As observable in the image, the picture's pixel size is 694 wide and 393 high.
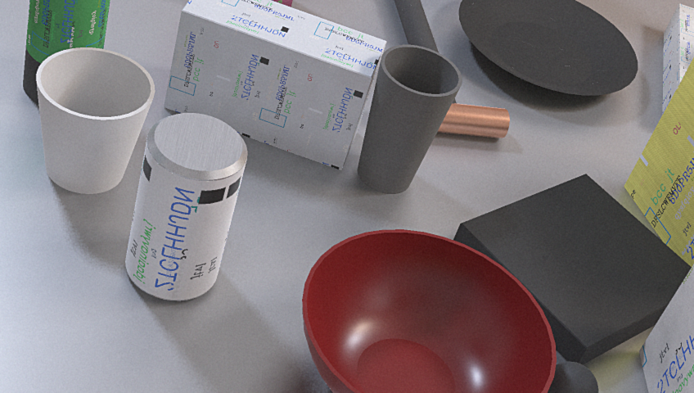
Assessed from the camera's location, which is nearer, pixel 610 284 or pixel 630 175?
pixel 610 284

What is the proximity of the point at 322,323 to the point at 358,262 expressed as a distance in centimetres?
5.6

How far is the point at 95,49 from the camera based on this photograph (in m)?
0.866

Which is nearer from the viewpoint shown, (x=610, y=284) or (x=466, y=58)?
(x=610, y=284)

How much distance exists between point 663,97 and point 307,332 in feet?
1.924

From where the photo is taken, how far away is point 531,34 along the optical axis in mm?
1199

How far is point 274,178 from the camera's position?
0.936 meters

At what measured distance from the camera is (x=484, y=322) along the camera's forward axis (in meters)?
0.835

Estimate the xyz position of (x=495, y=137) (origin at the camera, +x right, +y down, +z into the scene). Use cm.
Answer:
(13.5, -5.3, 105.5)

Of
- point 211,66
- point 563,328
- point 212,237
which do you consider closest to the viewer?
point 212,237

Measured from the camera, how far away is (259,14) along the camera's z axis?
0.928 m

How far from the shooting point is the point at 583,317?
0.869m

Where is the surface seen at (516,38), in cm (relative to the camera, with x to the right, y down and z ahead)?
(17.4, -16.2, 118.7)

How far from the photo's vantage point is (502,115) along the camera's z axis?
3.406 feet

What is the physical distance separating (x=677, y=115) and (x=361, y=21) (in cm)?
32.9

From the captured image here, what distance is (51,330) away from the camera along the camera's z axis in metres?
0.767

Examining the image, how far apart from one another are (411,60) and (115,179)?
25.2cm

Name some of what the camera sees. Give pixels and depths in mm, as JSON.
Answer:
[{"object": "cup", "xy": [405, 115], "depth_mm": 895}]
